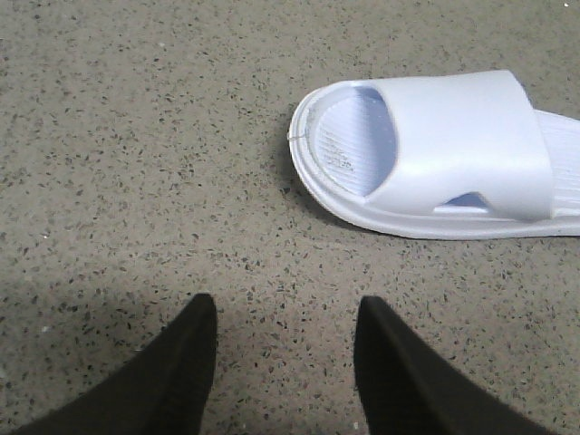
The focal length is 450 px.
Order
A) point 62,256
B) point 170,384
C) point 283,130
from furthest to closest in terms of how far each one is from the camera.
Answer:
point 283,130 > point 62,256 > point 170,384

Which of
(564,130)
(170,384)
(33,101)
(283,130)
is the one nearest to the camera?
(170,384)

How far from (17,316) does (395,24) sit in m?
0.303

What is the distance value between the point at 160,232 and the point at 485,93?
186 millimetres

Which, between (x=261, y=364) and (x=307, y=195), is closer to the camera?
(x=261, y=364)

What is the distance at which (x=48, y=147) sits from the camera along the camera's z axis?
8.40 inches

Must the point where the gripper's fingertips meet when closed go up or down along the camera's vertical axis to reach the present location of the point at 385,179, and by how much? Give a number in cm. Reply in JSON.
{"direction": "up", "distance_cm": 4.3}

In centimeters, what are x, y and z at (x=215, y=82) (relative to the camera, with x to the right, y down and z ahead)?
(-4.4, -6.8, 26.1)

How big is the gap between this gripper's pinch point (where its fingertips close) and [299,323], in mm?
95

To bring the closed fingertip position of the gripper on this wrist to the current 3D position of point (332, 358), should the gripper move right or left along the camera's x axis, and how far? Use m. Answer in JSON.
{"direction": "right", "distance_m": 0.019}

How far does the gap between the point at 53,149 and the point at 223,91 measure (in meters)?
0.095

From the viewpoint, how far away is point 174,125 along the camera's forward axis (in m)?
0.239

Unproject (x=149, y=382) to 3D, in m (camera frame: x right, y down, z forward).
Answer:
(-0.023, 0.029, 0.072)

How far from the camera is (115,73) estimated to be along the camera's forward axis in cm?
24.4

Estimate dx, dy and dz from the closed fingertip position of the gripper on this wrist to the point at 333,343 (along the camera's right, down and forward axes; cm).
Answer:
(2.0, 3.3, 9.1)

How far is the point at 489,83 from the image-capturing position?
252mm

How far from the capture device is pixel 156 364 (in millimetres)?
78

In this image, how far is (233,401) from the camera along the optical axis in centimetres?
18.4

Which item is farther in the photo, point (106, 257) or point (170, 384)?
point (106, 257)

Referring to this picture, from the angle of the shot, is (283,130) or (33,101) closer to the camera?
(33,101)

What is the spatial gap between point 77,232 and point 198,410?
131mm

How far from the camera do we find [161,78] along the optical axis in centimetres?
25.2

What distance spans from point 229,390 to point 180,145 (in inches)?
4.81

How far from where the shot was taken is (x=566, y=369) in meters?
0.237

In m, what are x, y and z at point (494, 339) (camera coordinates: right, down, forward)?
(0.105, 0.072, 0.233)

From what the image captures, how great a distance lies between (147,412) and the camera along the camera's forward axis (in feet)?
0.209

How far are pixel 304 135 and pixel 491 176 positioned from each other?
0.094 meters
